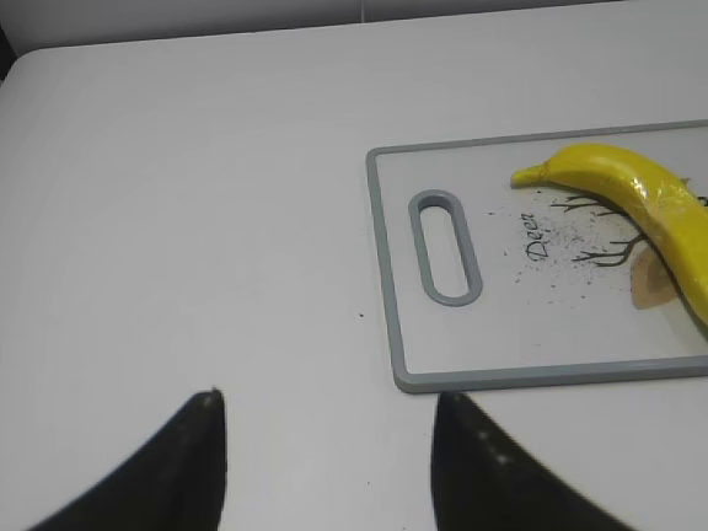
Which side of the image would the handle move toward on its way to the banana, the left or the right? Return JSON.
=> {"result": "right"}
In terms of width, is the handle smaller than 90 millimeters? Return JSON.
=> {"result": true}
